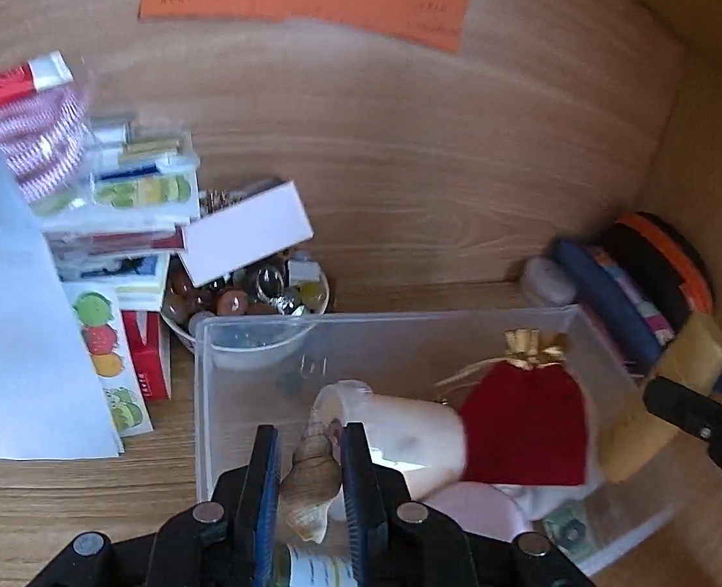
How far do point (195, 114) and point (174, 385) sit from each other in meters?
0.177

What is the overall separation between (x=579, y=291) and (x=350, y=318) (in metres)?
0.304

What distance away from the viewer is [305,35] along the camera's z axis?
21.1 centimetres

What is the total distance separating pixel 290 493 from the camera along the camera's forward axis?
11.1 centimetres

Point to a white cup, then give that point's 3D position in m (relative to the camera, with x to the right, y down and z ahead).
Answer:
(403, 429), at (0.020, 0.061, 0.174)

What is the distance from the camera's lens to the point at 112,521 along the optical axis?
0.510ft

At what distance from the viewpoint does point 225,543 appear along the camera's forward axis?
6.4cm

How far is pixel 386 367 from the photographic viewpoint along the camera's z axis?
24.3 centimetres

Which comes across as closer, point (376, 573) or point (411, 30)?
point (376, 573)

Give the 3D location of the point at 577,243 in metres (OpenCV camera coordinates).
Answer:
(0.244, -0.061, 0.400)

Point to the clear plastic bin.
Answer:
[202,409]

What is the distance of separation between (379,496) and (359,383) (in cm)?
10.7

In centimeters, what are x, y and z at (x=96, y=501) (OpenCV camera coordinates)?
(-14.3, 11.2, 16.1)

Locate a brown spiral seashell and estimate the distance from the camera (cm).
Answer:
(309, 485), 11.3 cm

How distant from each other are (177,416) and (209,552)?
18.0 centimetres

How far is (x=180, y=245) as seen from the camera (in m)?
0.168

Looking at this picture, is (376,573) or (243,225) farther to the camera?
(243,225)

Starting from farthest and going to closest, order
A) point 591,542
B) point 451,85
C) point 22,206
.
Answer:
1. point 451,85
2. point 591,542
3. point 22,206

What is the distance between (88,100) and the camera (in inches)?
5.31

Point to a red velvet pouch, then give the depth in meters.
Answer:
[526, 429], 0.191 meters

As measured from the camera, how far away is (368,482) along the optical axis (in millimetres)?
85
